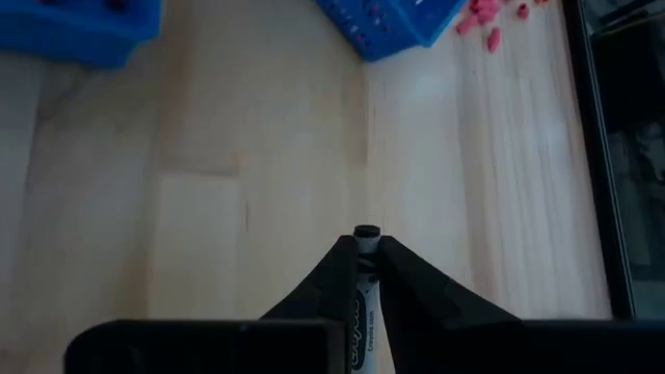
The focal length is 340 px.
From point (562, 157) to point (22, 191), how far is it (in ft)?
1.664

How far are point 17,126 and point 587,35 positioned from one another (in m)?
0.650

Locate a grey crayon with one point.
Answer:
[364,249]

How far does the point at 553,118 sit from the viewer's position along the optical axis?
0.427m

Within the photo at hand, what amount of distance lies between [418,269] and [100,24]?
135mm

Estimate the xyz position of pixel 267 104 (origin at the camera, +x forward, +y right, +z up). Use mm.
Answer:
(213, -43, 53)

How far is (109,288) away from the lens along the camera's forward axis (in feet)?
0.502

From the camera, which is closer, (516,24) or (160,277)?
(160,277)

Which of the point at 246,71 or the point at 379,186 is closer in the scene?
the point at 246,71

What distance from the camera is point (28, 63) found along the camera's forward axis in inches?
5.95

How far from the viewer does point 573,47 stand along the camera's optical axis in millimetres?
495

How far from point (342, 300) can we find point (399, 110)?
0.770 ft

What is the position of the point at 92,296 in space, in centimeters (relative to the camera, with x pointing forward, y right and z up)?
(14.9, -10.9, -4.8)

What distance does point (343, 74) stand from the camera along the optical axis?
25.1 centimetres

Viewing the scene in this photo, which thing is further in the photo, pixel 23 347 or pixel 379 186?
pixel 379 186

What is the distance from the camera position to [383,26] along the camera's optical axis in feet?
0.734

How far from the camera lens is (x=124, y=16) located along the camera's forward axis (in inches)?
4.89

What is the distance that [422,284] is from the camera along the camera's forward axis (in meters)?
0.071
